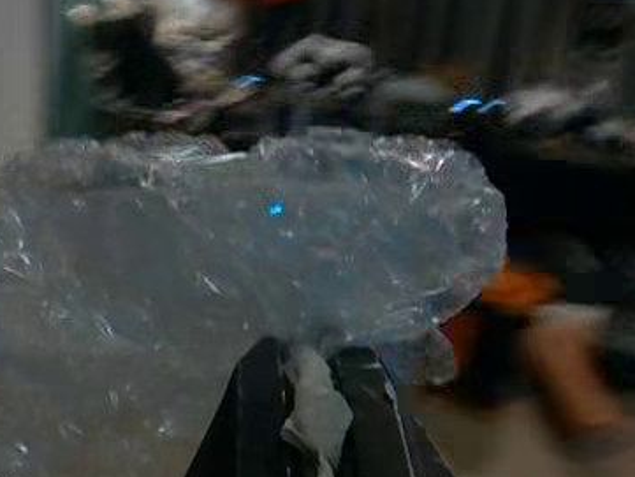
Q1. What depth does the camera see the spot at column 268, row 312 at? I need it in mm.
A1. around 117 mm

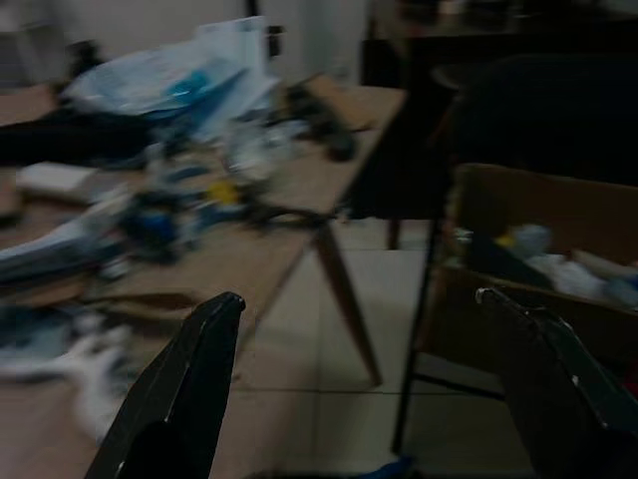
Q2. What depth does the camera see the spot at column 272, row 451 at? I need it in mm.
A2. around 864 mm

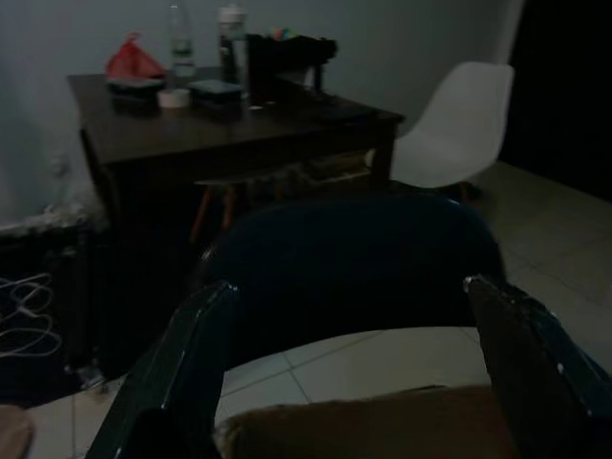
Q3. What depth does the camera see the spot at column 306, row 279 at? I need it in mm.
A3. around 488 mm

